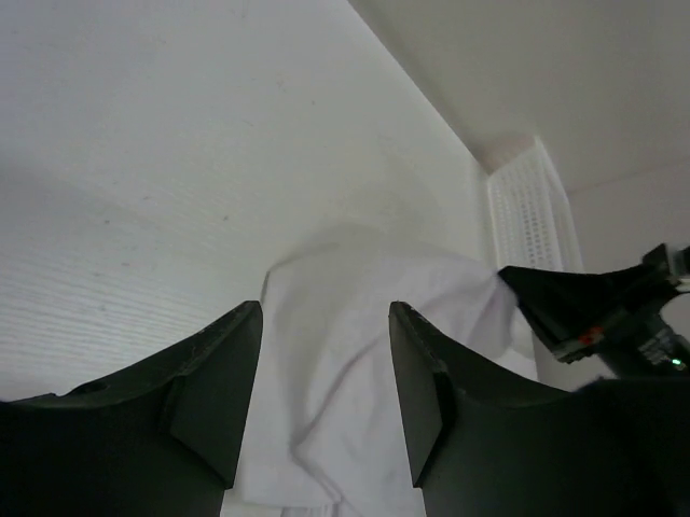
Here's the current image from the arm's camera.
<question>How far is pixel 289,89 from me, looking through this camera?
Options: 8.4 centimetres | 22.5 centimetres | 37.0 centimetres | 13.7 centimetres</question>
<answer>37.0 centimetres</answer>
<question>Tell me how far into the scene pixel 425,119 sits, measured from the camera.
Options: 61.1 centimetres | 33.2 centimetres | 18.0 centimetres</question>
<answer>61.1 centimetres</answer>
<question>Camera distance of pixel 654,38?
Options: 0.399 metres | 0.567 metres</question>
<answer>0.567 metres</answer>
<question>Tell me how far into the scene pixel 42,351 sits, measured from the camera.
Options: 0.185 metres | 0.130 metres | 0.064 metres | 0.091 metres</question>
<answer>0.185 metres</answer>
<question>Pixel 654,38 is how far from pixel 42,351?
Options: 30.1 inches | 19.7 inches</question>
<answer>30.1 inches</answer>
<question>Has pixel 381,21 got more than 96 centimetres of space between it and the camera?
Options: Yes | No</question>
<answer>No</answer>
